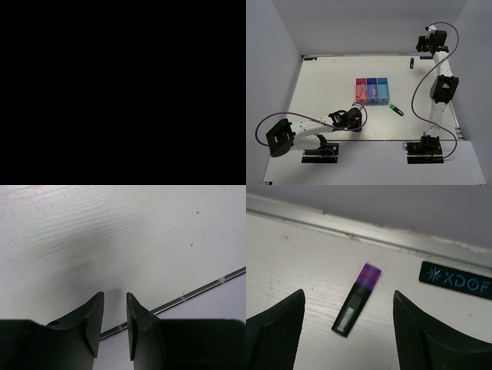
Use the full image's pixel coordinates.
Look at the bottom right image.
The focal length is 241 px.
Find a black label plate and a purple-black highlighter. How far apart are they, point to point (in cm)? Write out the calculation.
Black label plate: at (458, 280), depth ≈ 34.9 cm
Purple-black highlighter: at (357, 308), depth ≈ 33.5 cm
Gap in the image plane ≈ 15.2 cm
Depth gap = 34.9 - 33.5 = 1.4 cm
Distance = sqrt(gap in the image plane^2 + depth gap^2) = sqrt(15.2^2 + 1.4^2) = 15.3 cm
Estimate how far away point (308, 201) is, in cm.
37.8
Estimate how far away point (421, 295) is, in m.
0.345
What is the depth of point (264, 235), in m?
0.373
